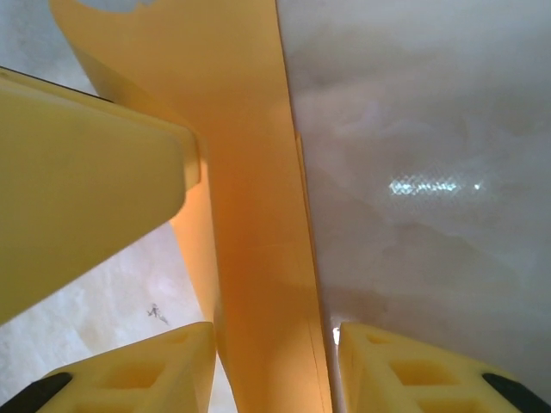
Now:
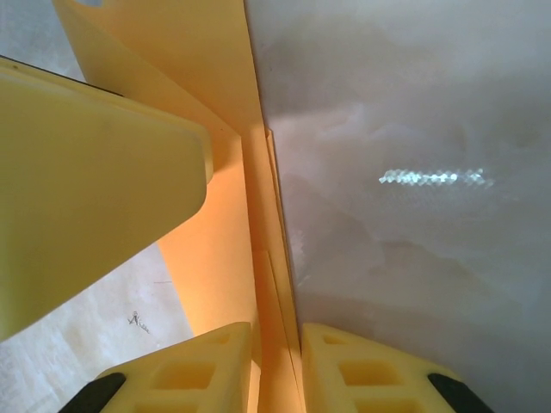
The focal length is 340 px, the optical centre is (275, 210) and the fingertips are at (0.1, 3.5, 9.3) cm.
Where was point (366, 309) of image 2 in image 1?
[382, 289]
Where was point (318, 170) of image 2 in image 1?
[337, 163]
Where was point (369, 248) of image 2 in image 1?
[383, 231]
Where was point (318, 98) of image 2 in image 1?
[337, 98]
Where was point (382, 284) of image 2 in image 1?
[396, 264]
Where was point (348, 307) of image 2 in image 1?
[366, 288]
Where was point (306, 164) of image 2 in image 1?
[325, 158]
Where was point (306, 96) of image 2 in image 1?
[325, 97]
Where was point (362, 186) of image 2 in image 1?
[376, 175]
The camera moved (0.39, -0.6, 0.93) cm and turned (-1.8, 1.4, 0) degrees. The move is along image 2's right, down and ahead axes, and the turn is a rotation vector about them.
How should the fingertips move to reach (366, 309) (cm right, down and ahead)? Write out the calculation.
Same point in image 1: (382, 289)
Lens distortion: small
Without the rotation = (382, 289) rotated by (1.8, -1.4, 0) degrees = (372, 277)
Shift in y = 277 - 309 = -32 px
Pixels from centre = 277 - 210 = 67 px
Depth = (focal length * move down - pixels from centre * move ahead) / shift = (340 * (-0.6) - 67 * 0.93) / (-32) = (-204 - 62.31) / (-32) = -266.31 / (-32) = 8.3 cm
Right of the camera = (x - centre x) * depth / focal length = (366 - 275) * 8.3 / 340 = 2.2 cm
Down from the camera = (y - centre y) * depth / focal length = (309 - 210) * 8.3 / 340 = 2.4 cm
Offset = (right, down, depth) - fingertips = (2.2, 2.4, 8.3) - (0.1, 3.5, 9.3) = (2.1, -1.1, -1.0) cm
Between the fingers? maybe
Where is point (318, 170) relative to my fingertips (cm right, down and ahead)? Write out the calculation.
Same point in image 1: (337, 163)
Lens distortion: small
Without the rotation = (337, 163) rotated by (1.8, -1.4, 0) degrees = (329, 152)
Shift in y = 152 - 170 = -18 px
Pixels from centre = 152 - 210 = -58 px
Depth = (focal length * move down - pixels from centre * move ahead) / shift = (340 * (-0.6) - (-58) * 0.93) / (-18) = (-204 - (-53.94)) / (-18) = -150.06 / (-18) = 8.3 cm
Right of the camera = (x - centre x) * depth / focal length = (318 - 275) * 8.3 / 340 = 1.0 cm
Down from the camera = (y - centre y) * depth / focal length = (170 - 210) * 8.3 / 340 = -1.0 cm
Offset = (right, down, depth) - fingertips = (1.0, -1.0, 8.3) - (0.1, 3.5, 9.3) = (0.9, -4.5, -1.0) cm
Between the fingers? no
